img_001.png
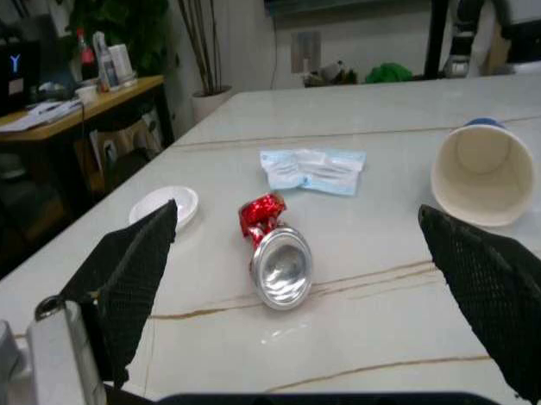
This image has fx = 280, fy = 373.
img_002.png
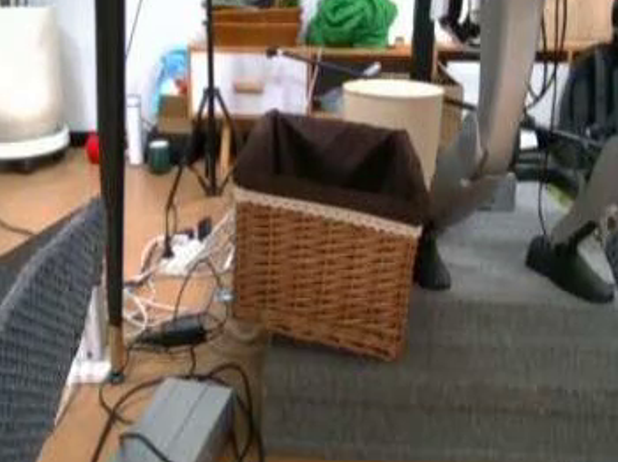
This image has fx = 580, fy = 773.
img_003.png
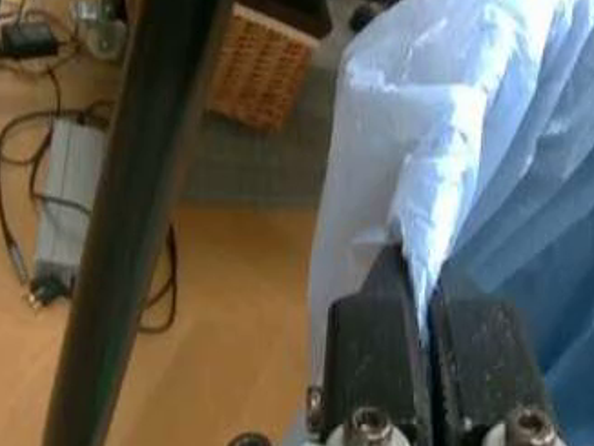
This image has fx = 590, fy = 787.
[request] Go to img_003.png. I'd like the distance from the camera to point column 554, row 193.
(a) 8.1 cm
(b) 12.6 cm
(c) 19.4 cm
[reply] (c)
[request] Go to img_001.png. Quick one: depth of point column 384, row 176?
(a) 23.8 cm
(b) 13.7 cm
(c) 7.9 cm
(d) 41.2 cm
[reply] (d)
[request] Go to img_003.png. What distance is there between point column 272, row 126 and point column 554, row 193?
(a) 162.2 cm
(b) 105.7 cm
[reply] (b)
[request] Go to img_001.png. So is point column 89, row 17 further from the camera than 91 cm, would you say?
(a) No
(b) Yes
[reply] (b)
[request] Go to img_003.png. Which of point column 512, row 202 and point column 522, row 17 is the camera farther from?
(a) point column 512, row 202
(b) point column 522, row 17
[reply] (a)
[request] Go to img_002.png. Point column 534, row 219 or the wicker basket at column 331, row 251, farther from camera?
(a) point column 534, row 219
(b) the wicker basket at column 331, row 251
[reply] (a)
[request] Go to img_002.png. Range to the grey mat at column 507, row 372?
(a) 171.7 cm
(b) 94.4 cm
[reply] (b)
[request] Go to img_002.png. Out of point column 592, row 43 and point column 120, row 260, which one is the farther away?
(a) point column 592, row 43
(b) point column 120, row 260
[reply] (a)
